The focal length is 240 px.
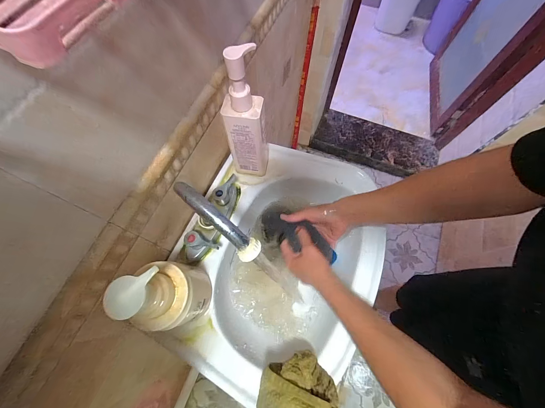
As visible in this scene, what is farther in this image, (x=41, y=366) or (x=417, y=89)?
(x=417, y=89)

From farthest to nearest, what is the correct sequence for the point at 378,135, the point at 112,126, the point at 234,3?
1. the point at 378,135
2. the point at 234,3
3. the point at 112,126

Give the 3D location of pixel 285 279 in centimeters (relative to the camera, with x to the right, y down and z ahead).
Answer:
(2.9, 17.2, 54.1)

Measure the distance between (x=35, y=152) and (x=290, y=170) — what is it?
42.4cm

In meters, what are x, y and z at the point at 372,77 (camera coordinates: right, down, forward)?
(0.645, -0.822, 1.538)

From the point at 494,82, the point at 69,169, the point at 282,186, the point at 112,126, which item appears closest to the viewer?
the point at 69,169

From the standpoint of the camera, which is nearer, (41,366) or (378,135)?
(41,366)

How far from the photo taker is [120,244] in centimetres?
32.8

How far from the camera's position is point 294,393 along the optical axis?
0.341 metres

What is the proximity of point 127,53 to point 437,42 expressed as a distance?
204.7 cm

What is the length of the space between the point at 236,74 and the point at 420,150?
134.8 centimetres

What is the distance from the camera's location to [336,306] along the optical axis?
361 mm

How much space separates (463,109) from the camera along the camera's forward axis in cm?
115.2

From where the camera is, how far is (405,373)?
0.884 ft

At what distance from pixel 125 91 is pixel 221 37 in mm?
211

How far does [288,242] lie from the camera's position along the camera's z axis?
47.5 centimetres

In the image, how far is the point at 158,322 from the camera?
325 millimetres

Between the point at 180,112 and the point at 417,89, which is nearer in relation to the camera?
the point at 180,112

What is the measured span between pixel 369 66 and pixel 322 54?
0.881 m

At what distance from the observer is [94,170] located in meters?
0.256

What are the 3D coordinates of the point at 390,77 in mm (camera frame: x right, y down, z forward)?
(769, -830, 1552)

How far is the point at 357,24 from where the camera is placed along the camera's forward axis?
1.642 meters

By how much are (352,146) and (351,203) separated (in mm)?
1010
